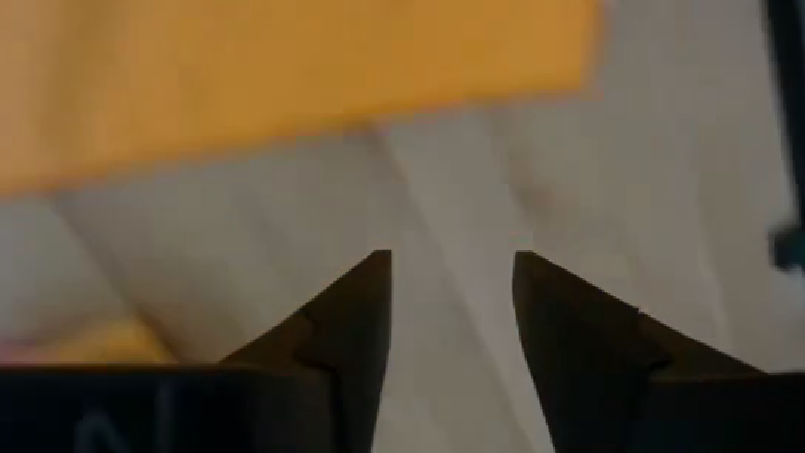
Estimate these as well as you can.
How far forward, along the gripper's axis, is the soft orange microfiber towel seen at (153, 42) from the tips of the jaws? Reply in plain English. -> It's 0.098 metres.
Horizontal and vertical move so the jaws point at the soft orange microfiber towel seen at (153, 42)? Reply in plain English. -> 0.114 metres left and 0.048 metres up should do it.
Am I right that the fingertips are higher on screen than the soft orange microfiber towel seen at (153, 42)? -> No.
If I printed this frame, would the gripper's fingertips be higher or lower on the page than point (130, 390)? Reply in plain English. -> In the frame, the gripper's fingertips appear higher than point (130, 390).
